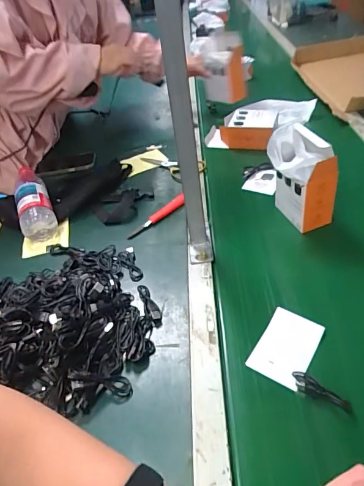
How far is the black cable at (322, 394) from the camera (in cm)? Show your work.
Opposite edges: (292, 375), (352, 413)
Real size ≈ 8.5 cm
Size in the image = √((352 − 292)² + (413 − 375)²) = 71 px
Focal length ≈ 370 px
Distance from the camera = focal length × real size / size in the image = 370 × 8.5 / 71 = 44.3 cm
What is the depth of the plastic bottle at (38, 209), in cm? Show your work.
Opposite edges: (24, 166), (43, 241)
Real size ≈ 16.4 cm
Size in the image = √((43 − 24)² + (241 − 166)²) = 77 px
Distance from the camera = focal length × real size / size in the image = 370 × 16.4 / 77 = 78.8 cm
